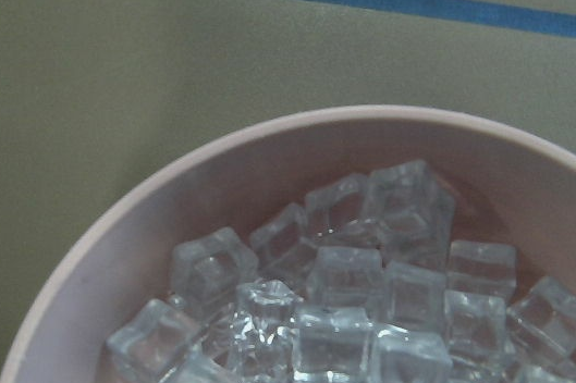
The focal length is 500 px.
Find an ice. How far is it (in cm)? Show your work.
Location: (152, 342)
Opposite edges: (120, 373), (180, 311)
Size in the image = √((180 − 120)² + (373 − 311)²) = 86 px
Physical size ≈ 2.9 cm
Depth = focal length × physical size ÷ size in the image = 500 × 2.9 ÷ 86 = 16.9 cm
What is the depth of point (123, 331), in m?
0.172
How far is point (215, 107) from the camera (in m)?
0.223
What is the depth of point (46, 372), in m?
0.139
